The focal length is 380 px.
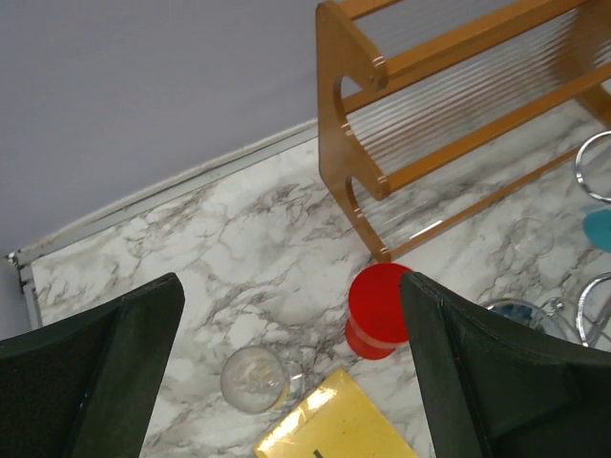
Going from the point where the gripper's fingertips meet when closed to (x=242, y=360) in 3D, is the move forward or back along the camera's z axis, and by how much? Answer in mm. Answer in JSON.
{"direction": "forward", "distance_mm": 163}

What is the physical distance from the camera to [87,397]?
84 mm

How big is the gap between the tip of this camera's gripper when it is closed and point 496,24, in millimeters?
338

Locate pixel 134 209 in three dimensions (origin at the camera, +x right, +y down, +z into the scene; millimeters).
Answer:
(-291, -41, 619)

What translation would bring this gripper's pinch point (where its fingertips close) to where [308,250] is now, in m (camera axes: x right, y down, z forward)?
(0.007, 0.007, 0.424)

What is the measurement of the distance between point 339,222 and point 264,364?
317 millimetres

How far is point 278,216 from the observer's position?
599mm

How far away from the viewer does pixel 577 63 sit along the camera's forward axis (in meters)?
0.632

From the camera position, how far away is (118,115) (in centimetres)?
49.4

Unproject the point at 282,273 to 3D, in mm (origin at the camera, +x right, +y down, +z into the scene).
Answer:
(-40, 59, 560)

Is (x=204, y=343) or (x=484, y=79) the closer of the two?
(x=204, y=343)

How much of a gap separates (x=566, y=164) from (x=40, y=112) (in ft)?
2.522

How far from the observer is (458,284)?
0.543 meters

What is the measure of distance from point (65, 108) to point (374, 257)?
45.0 cm

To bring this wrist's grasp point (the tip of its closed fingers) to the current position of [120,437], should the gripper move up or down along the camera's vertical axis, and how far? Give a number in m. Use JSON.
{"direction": "down", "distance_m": 0.036}

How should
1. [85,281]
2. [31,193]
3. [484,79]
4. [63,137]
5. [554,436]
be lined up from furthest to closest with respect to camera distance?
[484,79], [85,281], [31,193], [63,137], [554,436]

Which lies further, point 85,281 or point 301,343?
point 85,281

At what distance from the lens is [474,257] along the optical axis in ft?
1.833

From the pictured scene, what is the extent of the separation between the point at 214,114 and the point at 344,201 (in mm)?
238

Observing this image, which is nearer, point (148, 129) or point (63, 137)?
point (63, 137)

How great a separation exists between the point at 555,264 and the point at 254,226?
0.457 m

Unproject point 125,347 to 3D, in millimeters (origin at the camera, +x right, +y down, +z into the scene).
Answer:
(-50, 31, 102)

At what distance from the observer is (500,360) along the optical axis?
74mm

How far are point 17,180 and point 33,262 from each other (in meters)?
0.148

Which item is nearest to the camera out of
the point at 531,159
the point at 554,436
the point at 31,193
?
the point at 554,436

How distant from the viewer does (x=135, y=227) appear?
60.1 centimetres

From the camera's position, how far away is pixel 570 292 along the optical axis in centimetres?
53.2
